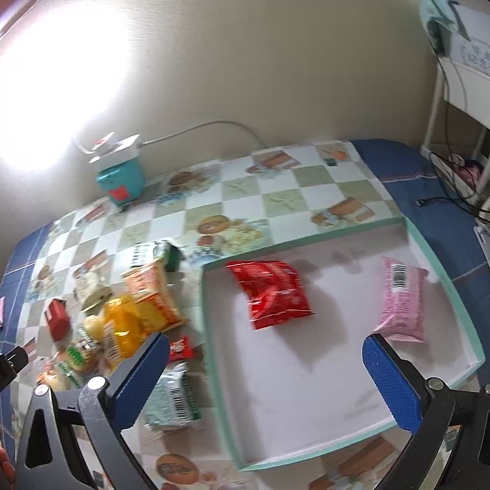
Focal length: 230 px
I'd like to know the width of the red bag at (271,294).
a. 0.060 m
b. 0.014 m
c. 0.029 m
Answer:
a
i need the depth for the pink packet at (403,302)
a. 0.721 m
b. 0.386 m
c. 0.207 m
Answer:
c
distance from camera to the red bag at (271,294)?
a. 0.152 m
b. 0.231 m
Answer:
b
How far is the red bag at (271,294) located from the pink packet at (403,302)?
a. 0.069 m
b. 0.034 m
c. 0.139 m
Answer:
c
